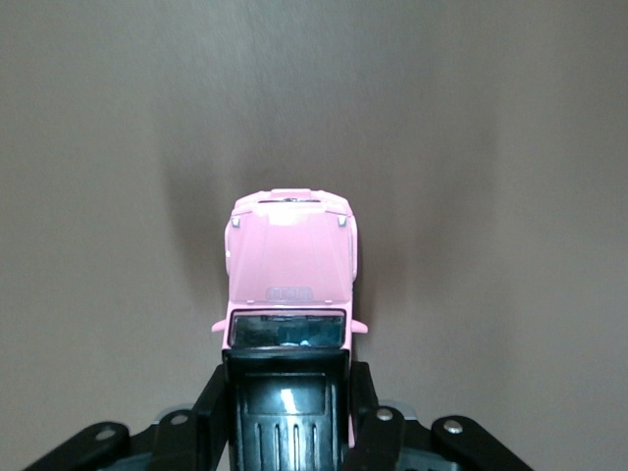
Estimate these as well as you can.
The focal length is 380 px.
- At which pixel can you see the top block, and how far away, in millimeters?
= No top block in view.
